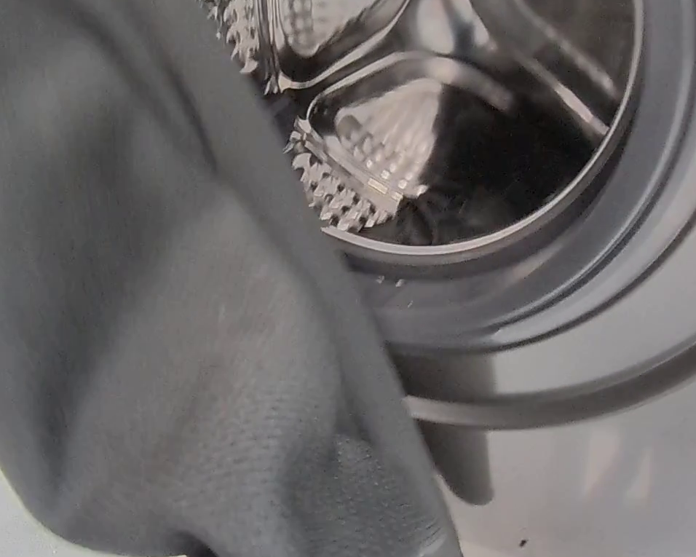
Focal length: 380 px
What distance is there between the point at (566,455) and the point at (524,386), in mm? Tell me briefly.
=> I get 60 mm.
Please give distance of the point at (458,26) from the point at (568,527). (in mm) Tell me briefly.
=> Roughly 466 mm in a straight line.
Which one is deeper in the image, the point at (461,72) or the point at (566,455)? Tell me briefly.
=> That's the point at (461,72).
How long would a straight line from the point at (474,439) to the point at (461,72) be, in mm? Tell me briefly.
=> Close to 358 mm.
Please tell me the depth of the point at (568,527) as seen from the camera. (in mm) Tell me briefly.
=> I'd estimate 258 mm.
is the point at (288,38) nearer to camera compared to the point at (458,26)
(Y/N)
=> N
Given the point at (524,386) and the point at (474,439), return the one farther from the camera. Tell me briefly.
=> The point at (474,439) is farther.
